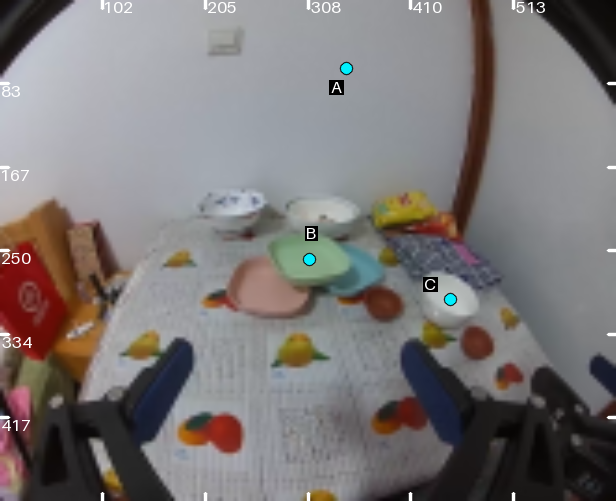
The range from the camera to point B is 48.3cm.
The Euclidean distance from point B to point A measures 52.9cm.
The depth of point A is 53.9cm.
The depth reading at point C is 42.7cm.
